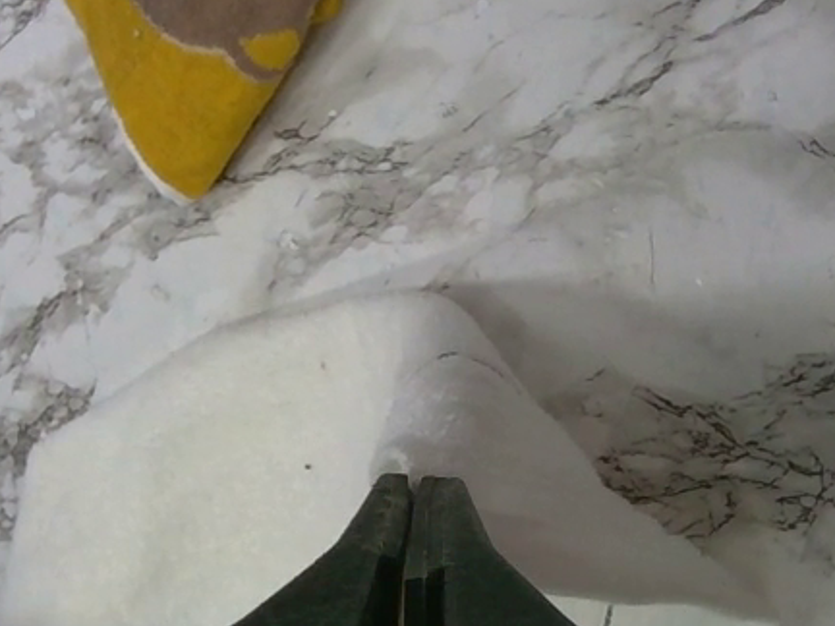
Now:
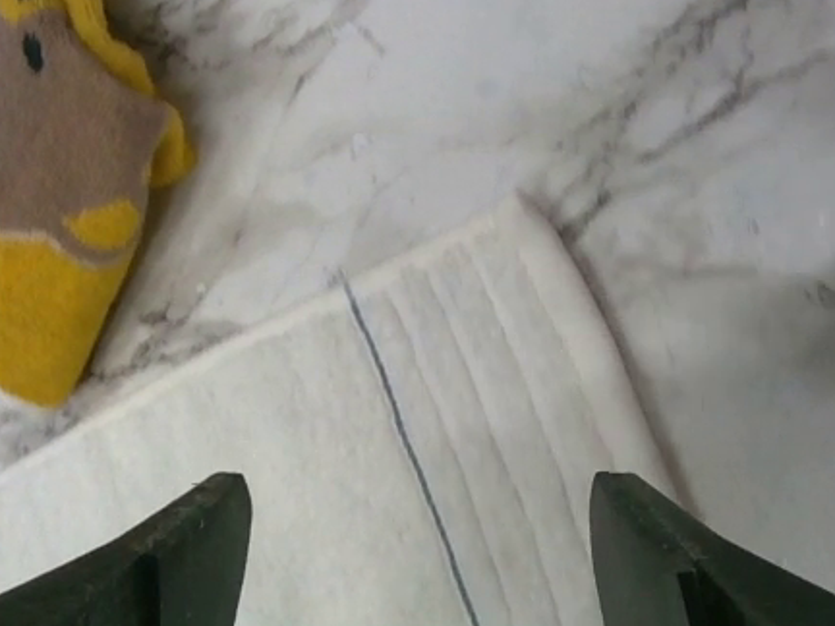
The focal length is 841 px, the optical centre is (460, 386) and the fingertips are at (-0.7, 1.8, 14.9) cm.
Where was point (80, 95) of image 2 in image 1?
out of view
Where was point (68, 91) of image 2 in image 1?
out of view
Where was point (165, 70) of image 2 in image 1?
out of view
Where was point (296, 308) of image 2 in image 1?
[415, 133]
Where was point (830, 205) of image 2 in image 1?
[827, 84]
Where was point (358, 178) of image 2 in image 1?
[477, 34]
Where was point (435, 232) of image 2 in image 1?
[535, 82]
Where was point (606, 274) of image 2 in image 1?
[661, 122]
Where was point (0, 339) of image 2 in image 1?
[167, 134]
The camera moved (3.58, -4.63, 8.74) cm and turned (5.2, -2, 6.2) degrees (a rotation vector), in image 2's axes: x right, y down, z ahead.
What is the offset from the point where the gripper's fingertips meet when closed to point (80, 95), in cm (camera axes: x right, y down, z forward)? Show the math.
Same point in image 1: out of view, so can't triangulate
Depth ≈ 24.1 cm
Right of the camera = (x − centre x) × depth / focal length = (80 − 460) × 24.1 / 841 = -10.9 cm
Down from the camera = (y − centre y) × depth / focal length = (95 − 386) × 24.1 / 841 = -8.3 cm
From the fingertips = (right, down, depth) − fingertips = (-10.9, -8.3, 24.1) − (-0.7, 1.8, 14.9) = (-10.2, -10.1, 9.2) cm
If I closed now, would that point be between the fingertips? no
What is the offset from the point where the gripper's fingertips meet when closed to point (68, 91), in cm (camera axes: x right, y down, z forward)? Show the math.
Same point in image 1: out of view, so can't triangulate
Depth ≈ 24.1 cm
Right of the camera = (x − centre x) × depth / focal length = (68 − 460) × 24.1 / 841 = -11.2 cm
Down from the camera = (y − centre y) × depth / focal length = (91 − 386) × 24.1 / 841 = -8.5 cm
From the fingertips = (right, down, depth) − fingertips = (-11.2, -8.5, 24.1) − (-0.7, 1.8, 14.9) = (-10.5, -10.3, 9.2) cm
If I closed now, would that point be between the fingertips? no
